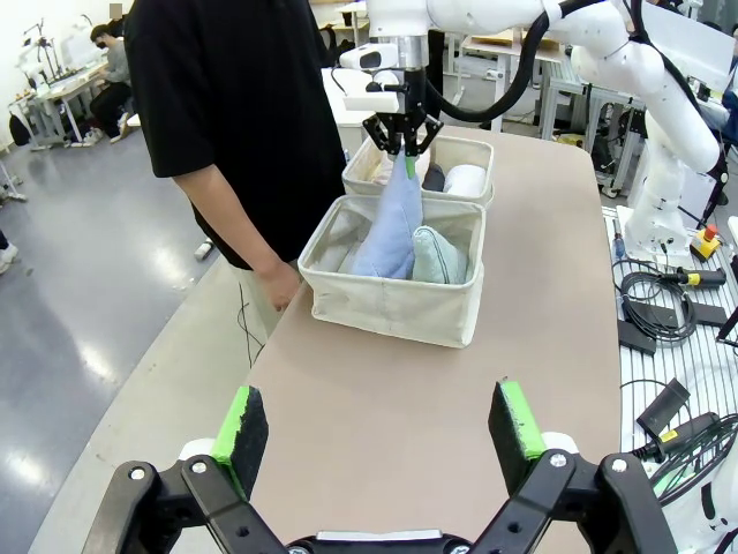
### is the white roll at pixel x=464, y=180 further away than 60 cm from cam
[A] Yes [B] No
[A] Yes

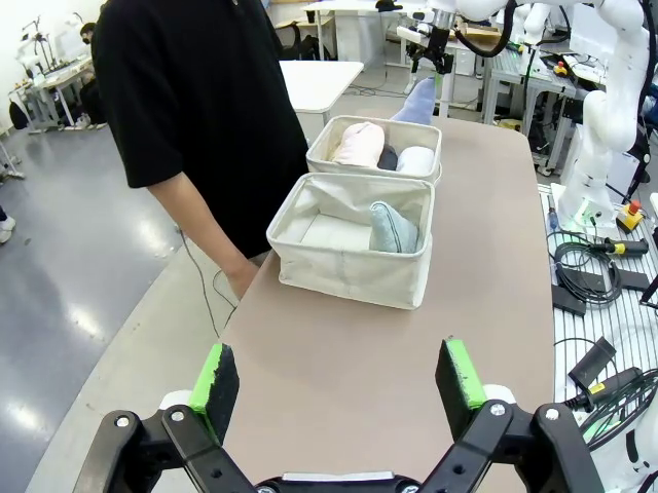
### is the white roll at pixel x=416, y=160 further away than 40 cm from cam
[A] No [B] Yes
[B] Yes

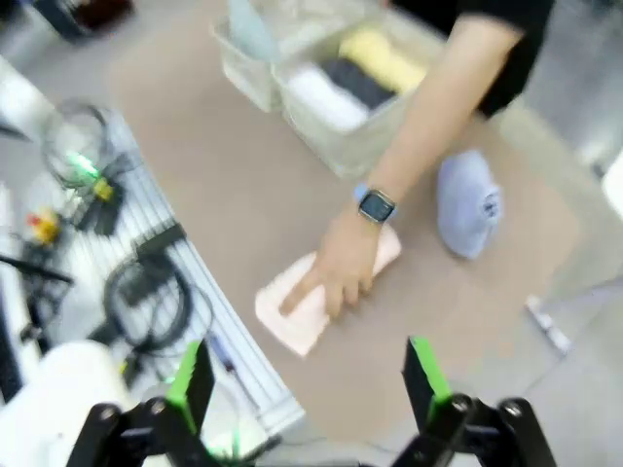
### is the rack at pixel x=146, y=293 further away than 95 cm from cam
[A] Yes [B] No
[B] No

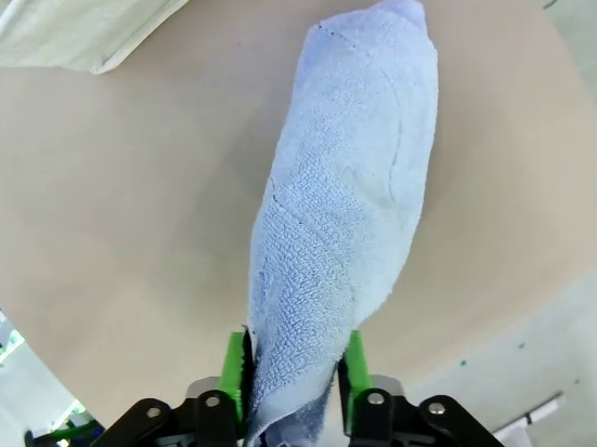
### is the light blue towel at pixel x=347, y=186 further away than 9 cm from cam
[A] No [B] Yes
[B] Yes

